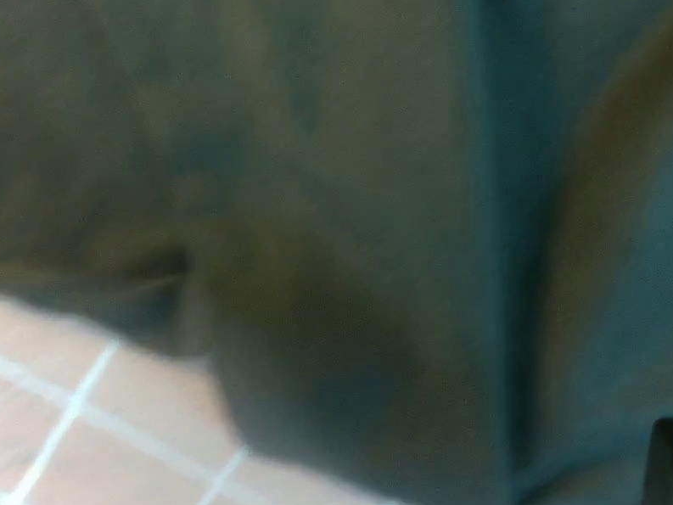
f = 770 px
Looking through the camera, point (x=67, y=40) is about 217 mm away.
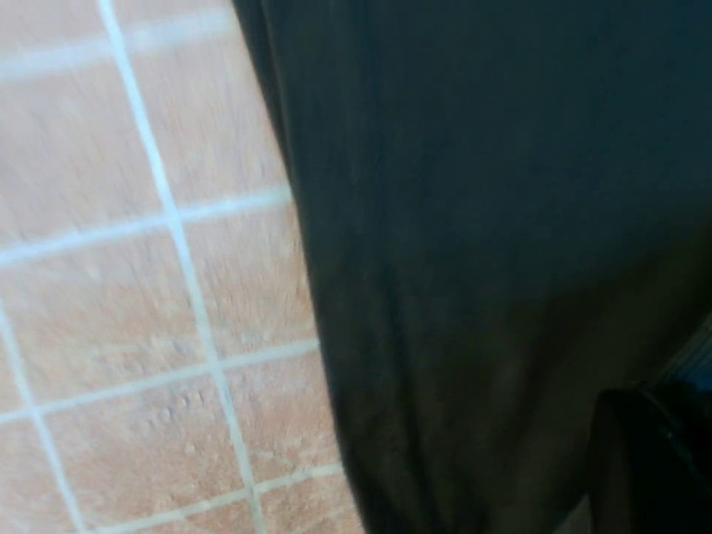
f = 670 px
Looking through the camera, point (x=292, y=148) is about 165 mm away.
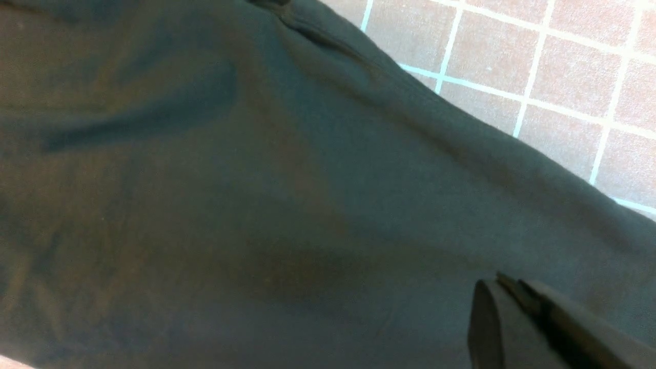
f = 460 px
Looking through the camera, point (x=562, y=311) is about 93 mm away.
